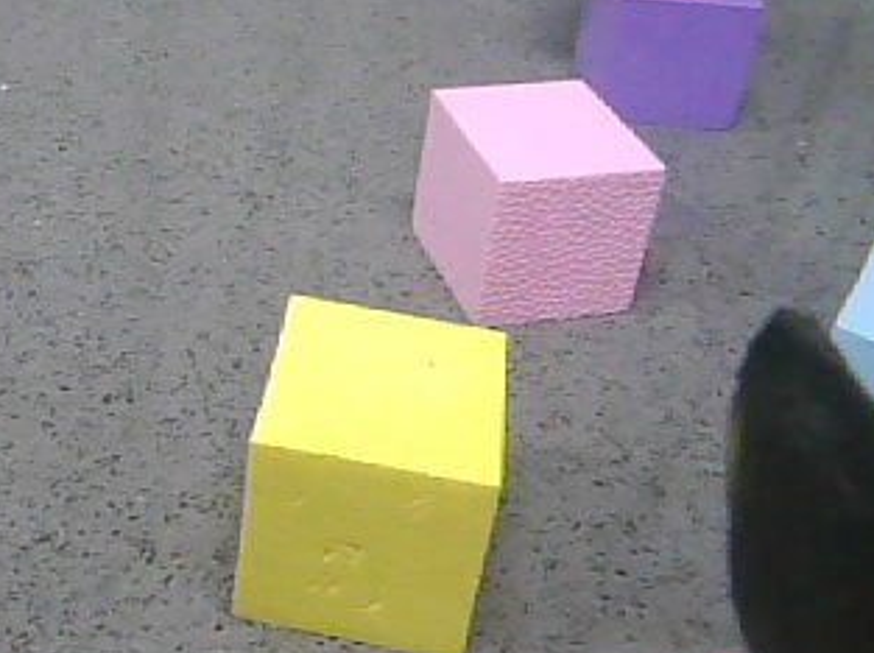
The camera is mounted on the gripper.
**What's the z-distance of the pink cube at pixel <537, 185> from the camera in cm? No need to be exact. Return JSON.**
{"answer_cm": 44}

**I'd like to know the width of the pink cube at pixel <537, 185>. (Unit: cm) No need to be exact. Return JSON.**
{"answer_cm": 9}

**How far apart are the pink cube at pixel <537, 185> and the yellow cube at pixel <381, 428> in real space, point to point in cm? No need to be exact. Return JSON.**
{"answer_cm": 14}

